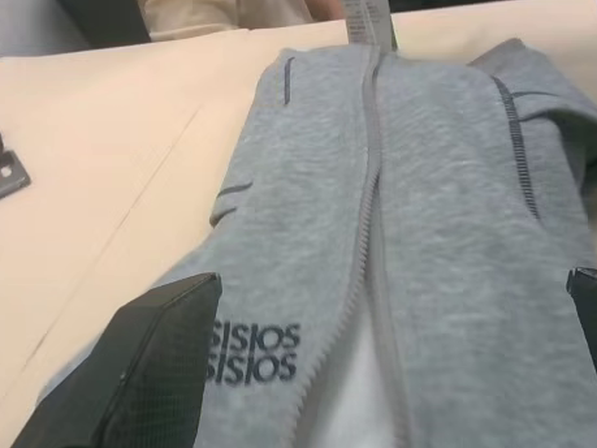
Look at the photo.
Input: What is the true 3D distance from the spot at [237, 422] to the spot at [311, 255]?
A. 0.01 metres
B. 0.08 metres
C. 0.04 metres
D. 0.02 metres
Output: B
Input: Determine whether the spot at [237, 422] is positioned at a distance of less than 0.34 metres from the camera.
A. No
B. Yes
Output: B
Input: The spot at [306, 417] — depth?
A. 0.10 metres
B. 0.16 metres
Output: B
